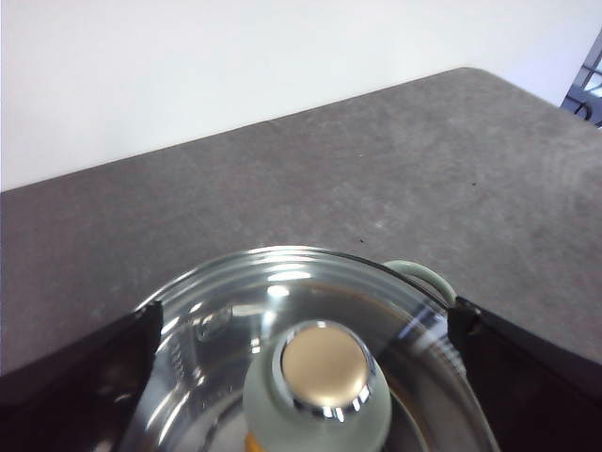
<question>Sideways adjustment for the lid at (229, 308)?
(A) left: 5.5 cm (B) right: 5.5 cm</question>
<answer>A</answer>
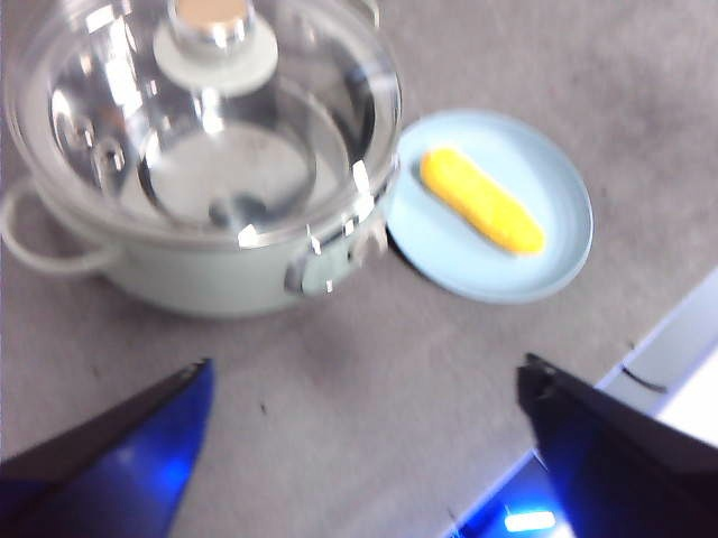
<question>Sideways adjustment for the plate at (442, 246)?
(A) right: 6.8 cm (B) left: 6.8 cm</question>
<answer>A</answer>
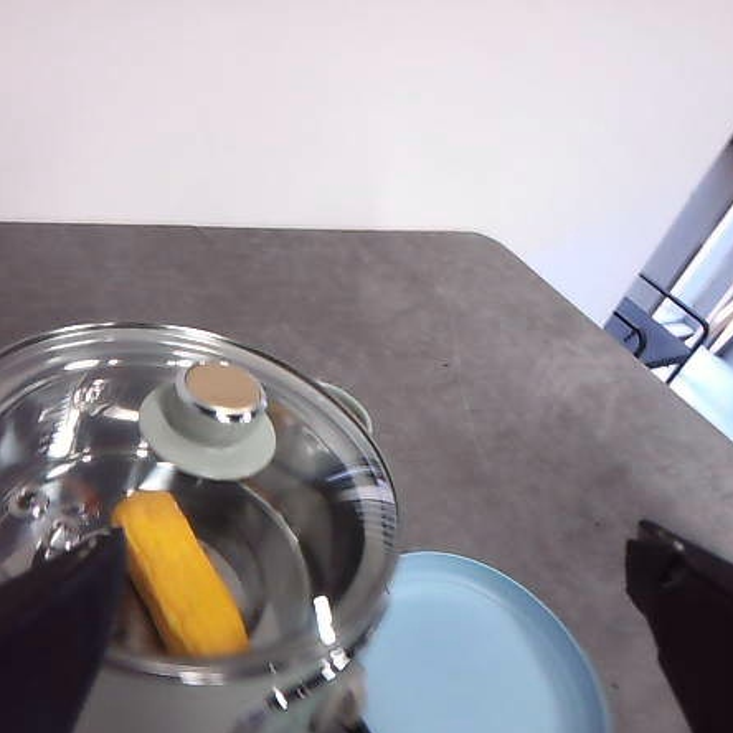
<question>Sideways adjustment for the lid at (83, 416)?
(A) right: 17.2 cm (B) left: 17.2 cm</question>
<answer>B</answer>
